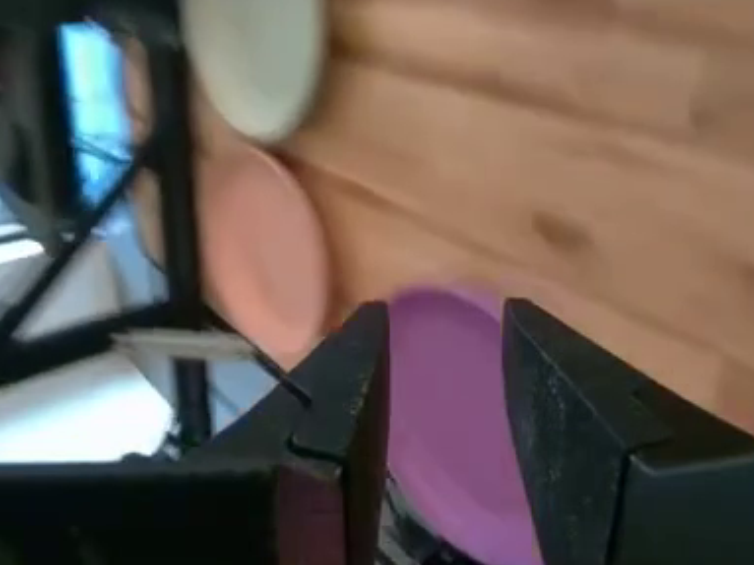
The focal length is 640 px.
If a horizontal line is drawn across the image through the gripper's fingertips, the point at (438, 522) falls below it.
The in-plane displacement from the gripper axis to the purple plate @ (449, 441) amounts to 3.6 centimetres right and 26.3 centimetres down.
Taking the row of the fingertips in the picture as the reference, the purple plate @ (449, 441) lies below it.
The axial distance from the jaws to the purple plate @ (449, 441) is 28.7 centimetres.
